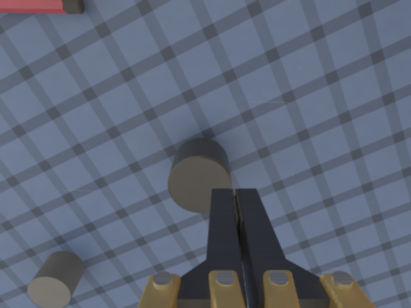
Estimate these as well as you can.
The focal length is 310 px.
[request] How much lateral travel brings the tool tip in line with the cylinder seen at (198, 174)?
[reply] Left by 1.7 centimetres
[request] For this image, determine the depth of the cylinder seen at (198, 174).
A) 21.9 centimetres
B) 94.5 centimetres
C) 45.5 centimetres
[reply] A)
